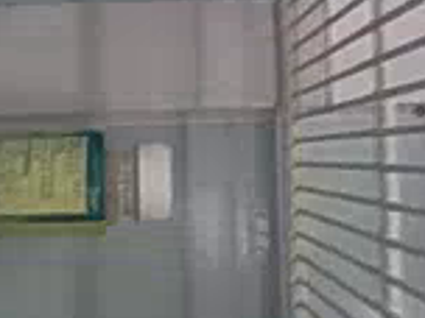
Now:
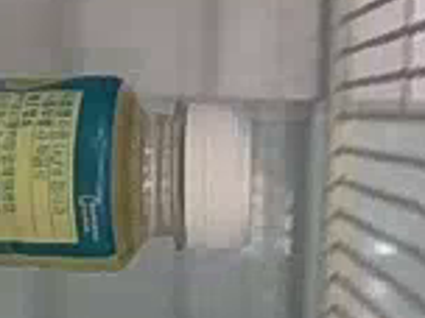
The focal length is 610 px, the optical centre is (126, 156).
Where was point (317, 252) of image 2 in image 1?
[287, 221]
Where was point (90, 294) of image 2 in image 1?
[118, 263]
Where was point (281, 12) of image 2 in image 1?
[247, 45]
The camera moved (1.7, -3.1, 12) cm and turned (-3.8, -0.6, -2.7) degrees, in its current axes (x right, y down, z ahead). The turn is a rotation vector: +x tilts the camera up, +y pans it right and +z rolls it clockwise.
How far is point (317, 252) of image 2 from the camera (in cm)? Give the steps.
Same point in image 1: (287, 221)
Lens distortion: small
With the camera's turn undone = (287, 221) rotated by (3.8, 0.6, 2.7) degrees = (291, 188)
Shift in y = 188 − 252 = -64 px
Pixels from centre = 188 − 156 = 32 px
Depth = (focal length × move down − pixels from centre × move ahead) / shift = (610 × (-3.1) − 32 × 12) / (-64) = (-1891 − 384) / (-64) = -2275 / (-64) = 35.5 cm
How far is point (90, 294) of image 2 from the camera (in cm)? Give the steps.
Same point in image 1: (118, 263)
Lens distortion: small
With the camera's turn undone = (118, 263) rotated by (3.8, 0.6, 2.7) degrees = (120, 221)
Shift in y = 221 − 294 = -73 px
Pixels from centre = 221 − 156 = 65 px
Depth = (focal length × move down − pixels from centre × move ahead) / shift = (610 × (-3.1) − 65 × 12) / (-73) = (-1891 − 780) / (-73) = -2671 / (-73) = 36.6 cm
